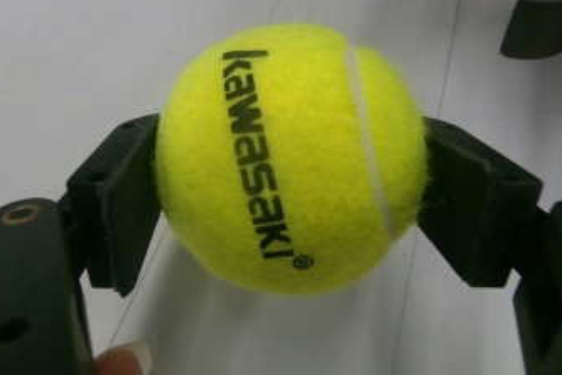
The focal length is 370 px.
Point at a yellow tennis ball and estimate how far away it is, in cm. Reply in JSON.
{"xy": [291, 149], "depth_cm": 6.9}
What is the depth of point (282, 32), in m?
0.081
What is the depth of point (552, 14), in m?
0.095
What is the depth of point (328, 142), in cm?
6.9
